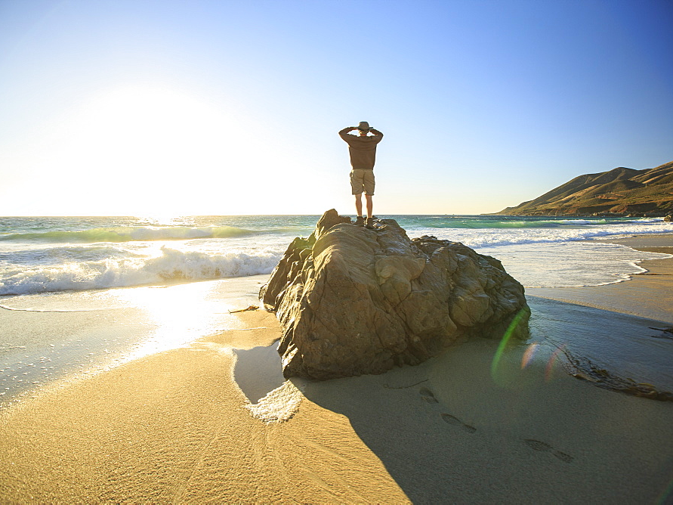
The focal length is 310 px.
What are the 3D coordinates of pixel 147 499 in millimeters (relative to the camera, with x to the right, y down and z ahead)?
(-1164, 1521, 1918)

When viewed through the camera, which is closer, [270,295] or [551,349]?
[551,349]

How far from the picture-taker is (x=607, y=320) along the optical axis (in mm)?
4887

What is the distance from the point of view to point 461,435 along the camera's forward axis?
245cm

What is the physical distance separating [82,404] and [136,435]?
0.95 metres

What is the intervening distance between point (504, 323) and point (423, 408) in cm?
223

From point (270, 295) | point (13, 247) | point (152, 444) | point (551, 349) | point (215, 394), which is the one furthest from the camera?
point (13, 247)

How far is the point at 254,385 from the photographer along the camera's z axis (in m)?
3.29

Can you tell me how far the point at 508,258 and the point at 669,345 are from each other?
876 cm

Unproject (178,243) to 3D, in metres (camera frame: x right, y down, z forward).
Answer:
(-10.95, -0.58, 21.61)

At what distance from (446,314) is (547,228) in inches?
1543

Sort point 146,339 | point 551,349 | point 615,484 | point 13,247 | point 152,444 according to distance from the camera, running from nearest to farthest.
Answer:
point 615,484, point 152,444, point 551,349, point 146,339, point 13,247

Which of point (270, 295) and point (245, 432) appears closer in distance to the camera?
point (245, 432)

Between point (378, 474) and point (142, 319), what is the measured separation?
5060 millimetres

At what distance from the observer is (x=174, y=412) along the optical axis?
279 cm

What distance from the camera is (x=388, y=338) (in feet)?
11.3

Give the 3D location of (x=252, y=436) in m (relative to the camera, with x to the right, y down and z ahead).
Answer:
(-0.66, 1.45, 2.46)

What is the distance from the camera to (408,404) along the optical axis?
2836mm

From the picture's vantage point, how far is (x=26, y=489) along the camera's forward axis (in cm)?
202

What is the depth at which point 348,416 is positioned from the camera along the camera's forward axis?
106 inches

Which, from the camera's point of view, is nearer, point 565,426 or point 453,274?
point 565,426

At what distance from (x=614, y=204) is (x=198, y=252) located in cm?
9099

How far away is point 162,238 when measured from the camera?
81.2ft
